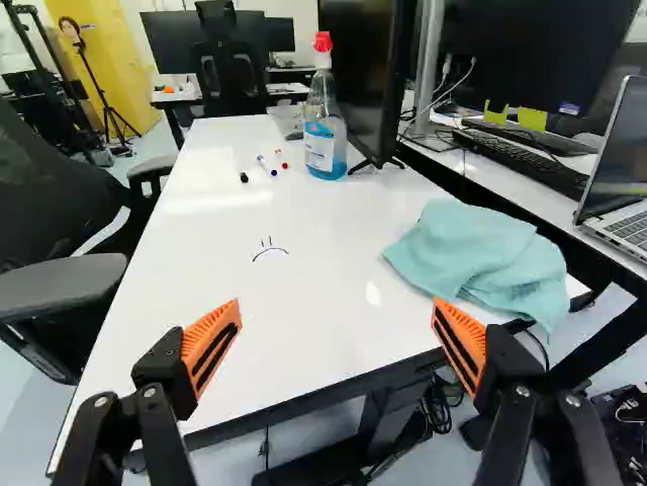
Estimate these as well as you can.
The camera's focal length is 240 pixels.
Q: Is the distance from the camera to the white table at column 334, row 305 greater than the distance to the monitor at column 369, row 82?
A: No
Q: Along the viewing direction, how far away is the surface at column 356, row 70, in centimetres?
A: 53.2 centimetres
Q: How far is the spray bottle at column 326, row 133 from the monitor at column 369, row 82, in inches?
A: 5.1 inches
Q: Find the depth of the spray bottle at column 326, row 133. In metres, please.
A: 0.510 metres
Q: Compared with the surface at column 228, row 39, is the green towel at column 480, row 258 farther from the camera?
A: No
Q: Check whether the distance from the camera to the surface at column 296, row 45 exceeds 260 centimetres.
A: Yes
